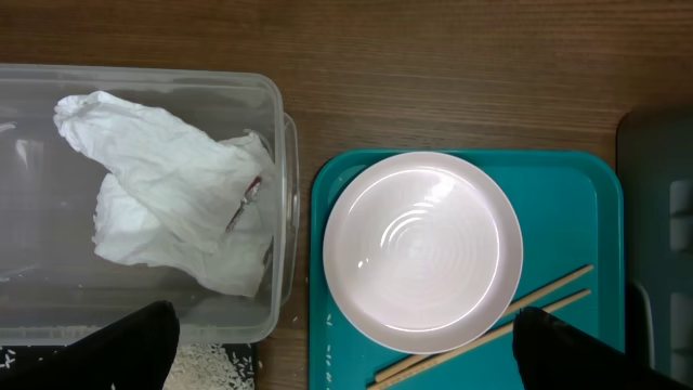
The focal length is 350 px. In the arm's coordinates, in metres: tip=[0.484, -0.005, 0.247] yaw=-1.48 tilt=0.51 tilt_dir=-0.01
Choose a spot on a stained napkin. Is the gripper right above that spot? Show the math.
Stained napkin: at (162, 206)
Going straight down, the gripper lands at: (332, 244)
Error right in the picture ≈ -0.141 m
Error up in the picture ≈ 0.034 m
Picture right, in the arm's axes = (cos(yaw), sin(yaw)) = (cos(-1.48), sin(-1.48)) = (0.091, -0.996)
Picture up, in the arm's axes = (-sin(yaw), cos(yaw)) = (0.996, 0.091)
Move = error right × picture right + error up × picture up = -0.141 × (0.091, -0.996) + 0.034 × (0.996, 0.091) = (0.021, 0.144) m
New position = tip + move = (0.484, -0.005) + (0.021, 0.144) = (0.505, 0.139) m
Length of the move = √(0.021² + 0.144²) = 0.146 m
Lined up (within 0.02 m)? 0.146 ≥ 0.02, so no
